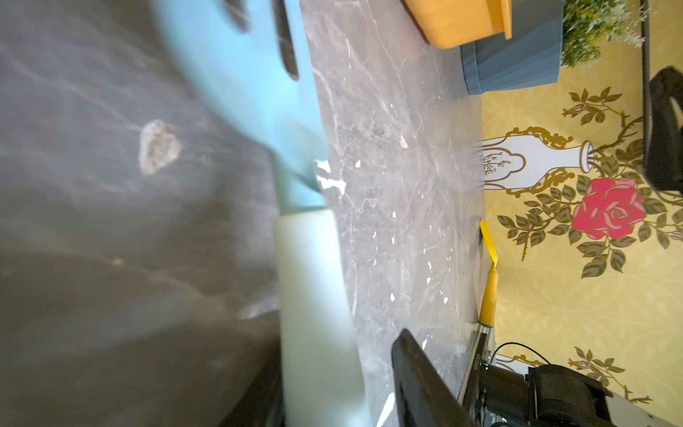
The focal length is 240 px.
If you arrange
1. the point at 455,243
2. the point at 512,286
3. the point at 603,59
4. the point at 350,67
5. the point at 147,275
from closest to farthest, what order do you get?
1. the point at 147,275
2. the point at 350,67
3. the point at 455,243
4. the point at 603,59
5. the point at 512,286

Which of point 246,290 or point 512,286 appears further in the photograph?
point 512,286

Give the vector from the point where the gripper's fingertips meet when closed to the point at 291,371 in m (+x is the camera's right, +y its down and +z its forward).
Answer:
(-0.014, -0.008, -0.029)

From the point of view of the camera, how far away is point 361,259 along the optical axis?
0.460ft

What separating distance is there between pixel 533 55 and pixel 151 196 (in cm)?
48.1

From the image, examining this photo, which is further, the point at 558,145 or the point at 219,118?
the point at 558,145

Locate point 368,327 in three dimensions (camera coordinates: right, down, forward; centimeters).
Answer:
(1.5, 6.9, 14.5)

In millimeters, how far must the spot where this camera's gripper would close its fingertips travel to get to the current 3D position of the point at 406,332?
25

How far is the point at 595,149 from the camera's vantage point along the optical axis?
1.707ft

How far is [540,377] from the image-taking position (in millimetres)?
331

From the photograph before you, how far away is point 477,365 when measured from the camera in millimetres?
381

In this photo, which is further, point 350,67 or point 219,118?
point 350,67

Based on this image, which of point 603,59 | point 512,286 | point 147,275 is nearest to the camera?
point 147,275

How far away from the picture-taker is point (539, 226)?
0.588 m

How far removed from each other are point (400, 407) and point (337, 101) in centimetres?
12.7

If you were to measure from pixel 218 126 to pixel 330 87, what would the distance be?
2.53 inches

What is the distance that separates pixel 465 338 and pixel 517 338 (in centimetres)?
42.4

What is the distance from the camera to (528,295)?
2.040 ft

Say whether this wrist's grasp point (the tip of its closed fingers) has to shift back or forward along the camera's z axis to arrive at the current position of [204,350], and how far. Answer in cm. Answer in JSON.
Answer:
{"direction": "back", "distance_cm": 2.4}

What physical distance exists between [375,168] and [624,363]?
32.32 inches

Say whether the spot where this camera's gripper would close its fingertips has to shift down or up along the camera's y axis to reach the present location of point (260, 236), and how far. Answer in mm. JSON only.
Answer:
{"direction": "up", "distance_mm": 40}

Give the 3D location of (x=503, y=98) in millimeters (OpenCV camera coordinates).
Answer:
(394, -249, 586)

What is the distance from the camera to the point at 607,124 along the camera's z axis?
506mm

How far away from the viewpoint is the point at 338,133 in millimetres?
125

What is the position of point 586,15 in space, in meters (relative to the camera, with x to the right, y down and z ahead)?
(0.323, -0.238, 0.316)

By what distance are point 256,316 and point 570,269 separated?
759 millimetres

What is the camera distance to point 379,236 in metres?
0.157
